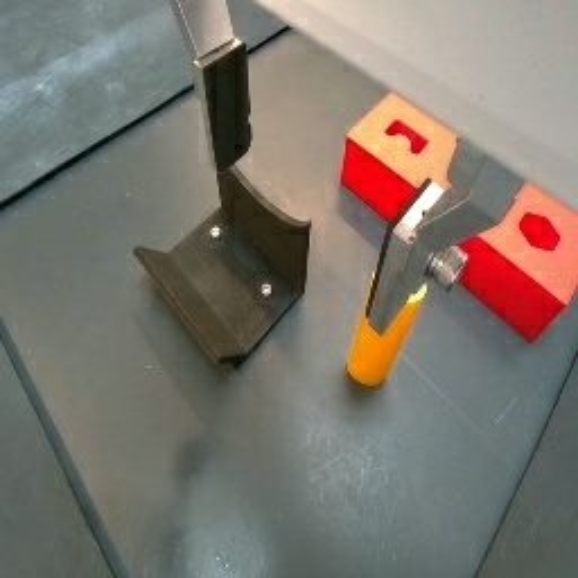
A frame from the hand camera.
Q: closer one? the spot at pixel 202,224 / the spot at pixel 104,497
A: the spot at pixel 104,497
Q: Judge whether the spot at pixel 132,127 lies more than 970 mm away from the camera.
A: no
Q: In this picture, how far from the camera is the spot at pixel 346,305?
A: 338 mm
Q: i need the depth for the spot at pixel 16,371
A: 304 mm
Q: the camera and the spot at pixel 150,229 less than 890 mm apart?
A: yes
